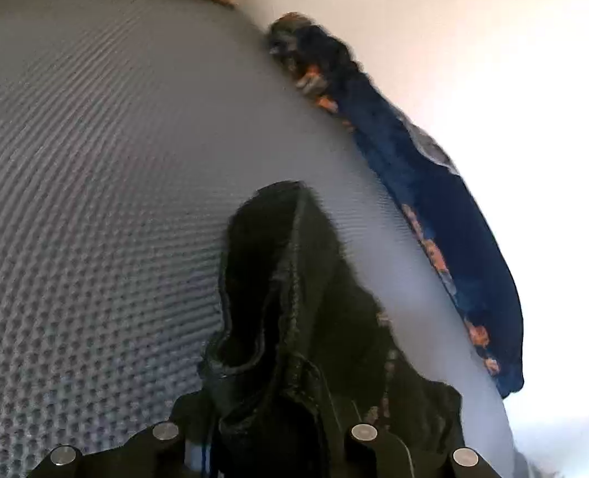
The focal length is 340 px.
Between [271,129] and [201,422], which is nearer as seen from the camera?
[201,422]

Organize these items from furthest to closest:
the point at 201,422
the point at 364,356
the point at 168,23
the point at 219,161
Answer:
the point at 168,23 → the point at 219,161 → the point at 364,356 → the point at 201,422

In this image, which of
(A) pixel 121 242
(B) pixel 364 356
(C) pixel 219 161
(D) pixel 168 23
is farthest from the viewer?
(D) pixel 168 23

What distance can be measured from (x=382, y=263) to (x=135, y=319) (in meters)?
0.271

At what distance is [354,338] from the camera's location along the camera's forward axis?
6.86 inches

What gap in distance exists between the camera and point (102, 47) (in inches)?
7.44

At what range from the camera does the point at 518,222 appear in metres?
0.519

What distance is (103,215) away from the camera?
0.464ft

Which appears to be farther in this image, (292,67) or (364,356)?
(292,67)

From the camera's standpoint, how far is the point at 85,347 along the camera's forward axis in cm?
10.8

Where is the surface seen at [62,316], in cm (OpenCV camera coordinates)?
(-8.9, 2.8, 10.7)

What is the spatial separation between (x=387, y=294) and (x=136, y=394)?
0.861 ft

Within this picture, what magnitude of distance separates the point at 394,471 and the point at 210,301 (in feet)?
0.420

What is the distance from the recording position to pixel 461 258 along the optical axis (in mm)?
484

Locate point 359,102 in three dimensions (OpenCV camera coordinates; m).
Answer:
(0.092, -0.189, 0.439)

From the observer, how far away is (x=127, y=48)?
209mm

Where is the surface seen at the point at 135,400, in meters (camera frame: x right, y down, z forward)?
(-0.062, 0.063, 0.113)

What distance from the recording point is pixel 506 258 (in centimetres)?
55.0

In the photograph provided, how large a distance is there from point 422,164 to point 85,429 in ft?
1.541

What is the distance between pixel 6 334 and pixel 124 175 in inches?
4.00

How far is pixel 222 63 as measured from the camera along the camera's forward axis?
299mm

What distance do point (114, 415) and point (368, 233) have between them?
0.993ft

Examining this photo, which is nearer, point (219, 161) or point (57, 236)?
point (57, 236)
